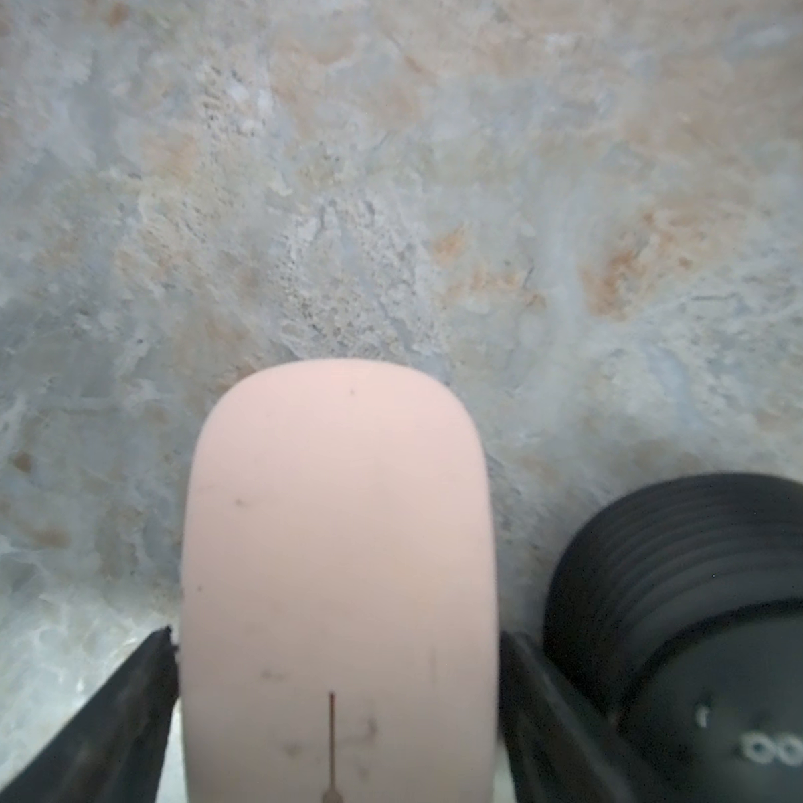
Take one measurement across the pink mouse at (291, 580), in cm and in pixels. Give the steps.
Physical span ≈ 5.4 cm
Endpoints: (181, 580), (495, 580)
Span in the image = 495 - 181 = 314 px
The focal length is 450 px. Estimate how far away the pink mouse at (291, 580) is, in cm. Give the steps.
Depth = focal length * physical span / span in the image = 450 * 5.4 / 314 = 7.7 cm
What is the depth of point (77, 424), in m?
0.10
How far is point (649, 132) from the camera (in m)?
0.09
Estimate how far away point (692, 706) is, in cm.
6.8
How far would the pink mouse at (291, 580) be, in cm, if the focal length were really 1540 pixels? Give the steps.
Depth = focal length * physical span / span in the image = 1540 * 5.4 / 314 = 26.5 cm
